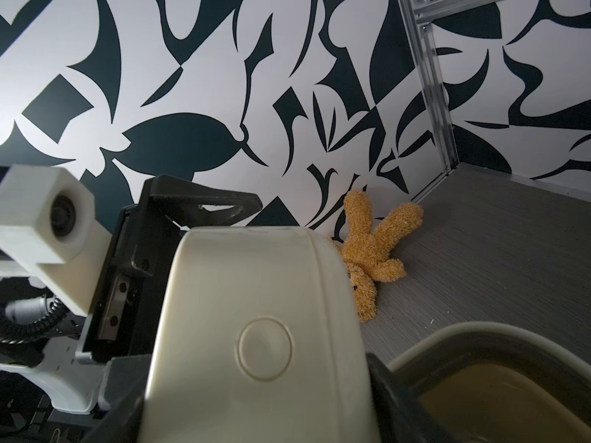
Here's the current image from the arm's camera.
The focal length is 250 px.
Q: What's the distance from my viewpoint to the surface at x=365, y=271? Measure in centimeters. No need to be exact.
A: 65 cm
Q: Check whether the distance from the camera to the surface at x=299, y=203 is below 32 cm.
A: No
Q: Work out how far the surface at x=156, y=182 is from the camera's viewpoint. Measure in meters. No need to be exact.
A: 0.18 m
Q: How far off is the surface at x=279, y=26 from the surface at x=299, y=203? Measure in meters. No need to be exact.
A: 0.37 m
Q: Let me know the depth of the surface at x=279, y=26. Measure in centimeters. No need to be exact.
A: 49 cm
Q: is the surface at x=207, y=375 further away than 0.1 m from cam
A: No
